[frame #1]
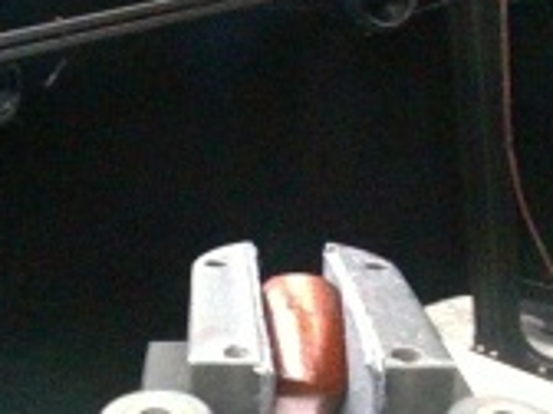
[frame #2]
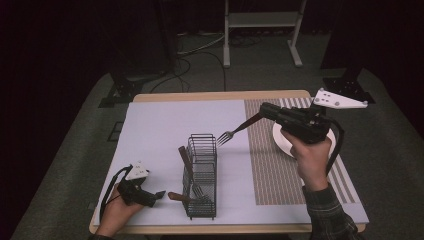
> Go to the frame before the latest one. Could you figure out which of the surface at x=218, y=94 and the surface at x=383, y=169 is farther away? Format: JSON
{"result": "surface at x=383, y=169"}
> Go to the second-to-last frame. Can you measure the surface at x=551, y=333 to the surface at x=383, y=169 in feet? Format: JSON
{"result_ft": 2.0}
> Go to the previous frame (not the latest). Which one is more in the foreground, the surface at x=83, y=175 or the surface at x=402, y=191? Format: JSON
{"result": "surface at x=83, y=175"}
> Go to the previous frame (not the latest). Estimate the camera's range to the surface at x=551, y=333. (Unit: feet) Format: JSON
{"result_ft": 5.6}
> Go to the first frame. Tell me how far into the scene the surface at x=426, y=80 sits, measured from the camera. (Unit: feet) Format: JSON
{"result_ft": 4.9}
